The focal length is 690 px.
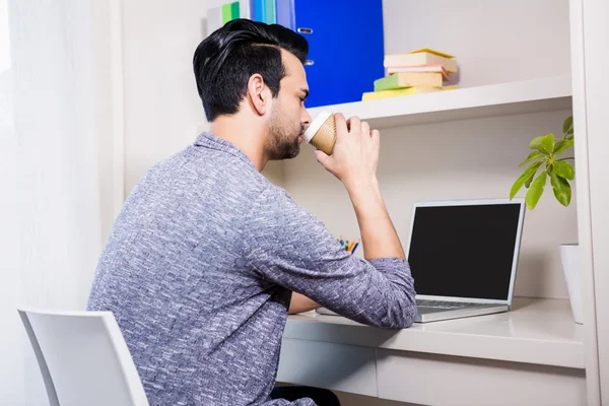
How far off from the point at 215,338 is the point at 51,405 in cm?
29

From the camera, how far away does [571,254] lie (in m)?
1.42

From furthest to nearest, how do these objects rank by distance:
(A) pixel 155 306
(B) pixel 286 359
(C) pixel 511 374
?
(B) pixel 286 359 > (C) pixel 511 374 > (A) pixel 155 306

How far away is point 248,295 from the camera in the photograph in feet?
3.73

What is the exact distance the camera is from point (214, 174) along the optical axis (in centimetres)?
115

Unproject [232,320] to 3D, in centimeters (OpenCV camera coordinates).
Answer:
(-12, 19, 111)

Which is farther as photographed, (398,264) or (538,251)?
(538,251)

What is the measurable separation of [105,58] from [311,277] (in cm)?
101

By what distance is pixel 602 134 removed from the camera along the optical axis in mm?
1133

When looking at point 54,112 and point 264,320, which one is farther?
point 54,112

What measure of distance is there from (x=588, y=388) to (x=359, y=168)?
59 centimetres

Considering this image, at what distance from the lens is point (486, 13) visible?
1.87 m

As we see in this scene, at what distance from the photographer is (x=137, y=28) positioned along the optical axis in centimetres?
193

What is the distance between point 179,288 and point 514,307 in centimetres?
92

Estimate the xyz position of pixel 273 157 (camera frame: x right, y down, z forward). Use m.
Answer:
(-0.06, -0.09, 1.39)

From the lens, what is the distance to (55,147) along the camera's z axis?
163cm

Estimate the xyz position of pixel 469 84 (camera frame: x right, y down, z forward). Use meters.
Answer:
(0.45, -0.33, 1.90)

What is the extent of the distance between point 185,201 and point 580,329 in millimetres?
770

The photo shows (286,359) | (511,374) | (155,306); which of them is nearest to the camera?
(155,306)

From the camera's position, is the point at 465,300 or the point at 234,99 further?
the point at 465,300

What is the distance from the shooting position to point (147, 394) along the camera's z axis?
106cm

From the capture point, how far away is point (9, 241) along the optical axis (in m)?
1.53

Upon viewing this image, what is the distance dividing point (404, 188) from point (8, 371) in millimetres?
1147
